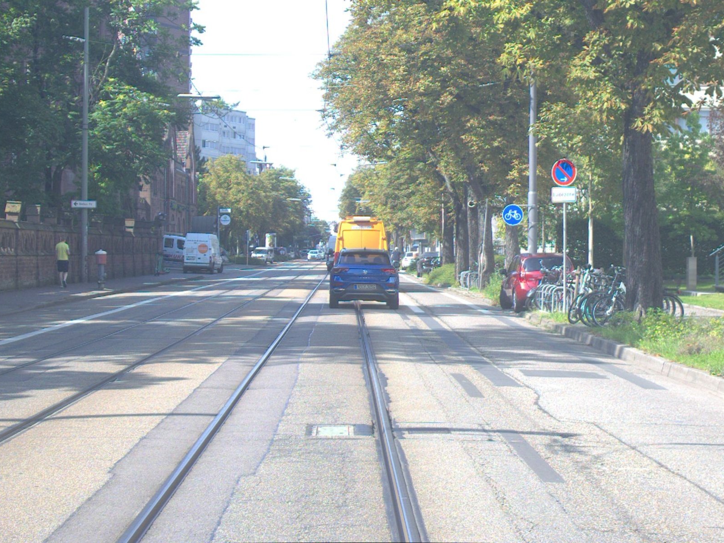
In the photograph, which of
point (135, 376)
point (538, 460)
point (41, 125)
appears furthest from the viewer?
point (41, 125)

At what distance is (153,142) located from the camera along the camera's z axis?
6761 cm

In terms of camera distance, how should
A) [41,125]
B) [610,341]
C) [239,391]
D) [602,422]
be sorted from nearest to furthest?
[602,422] < [239,391] < [610,341] < [41,125]

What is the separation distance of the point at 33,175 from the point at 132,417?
49304mm

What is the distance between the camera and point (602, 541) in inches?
331

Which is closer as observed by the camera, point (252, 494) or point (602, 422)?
point (252, 494)

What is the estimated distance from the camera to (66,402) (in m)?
15.4

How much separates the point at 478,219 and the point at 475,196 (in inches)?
62.1

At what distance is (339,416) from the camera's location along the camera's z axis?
562 inches

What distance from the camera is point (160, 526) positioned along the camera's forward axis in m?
8.78

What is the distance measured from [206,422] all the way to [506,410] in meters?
3.21

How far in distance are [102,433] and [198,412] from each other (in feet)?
6.32

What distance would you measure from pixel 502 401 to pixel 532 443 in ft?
11.8

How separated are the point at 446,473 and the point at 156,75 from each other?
212 feet

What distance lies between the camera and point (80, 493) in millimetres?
9694

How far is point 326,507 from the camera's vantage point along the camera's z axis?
9.21 meters

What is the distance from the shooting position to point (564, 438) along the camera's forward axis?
13.2 m

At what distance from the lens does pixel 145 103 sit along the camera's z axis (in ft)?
219

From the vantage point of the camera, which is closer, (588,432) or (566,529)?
(566,529)

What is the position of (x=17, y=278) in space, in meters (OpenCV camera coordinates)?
(-10.79, 0.22, 48.54)

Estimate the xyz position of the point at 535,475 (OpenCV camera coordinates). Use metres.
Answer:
(1.22, 1.42, 10.89)

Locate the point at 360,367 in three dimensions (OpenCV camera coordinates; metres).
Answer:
(-0.01, 1.24, 20.20)
